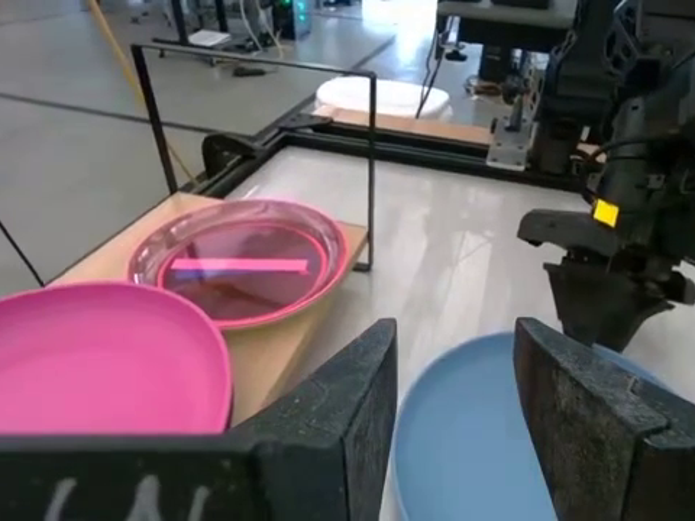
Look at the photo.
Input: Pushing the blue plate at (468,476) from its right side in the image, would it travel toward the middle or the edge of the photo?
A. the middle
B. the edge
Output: A.
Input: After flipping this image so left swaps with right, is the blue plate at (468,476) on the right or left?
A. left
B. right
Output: A.
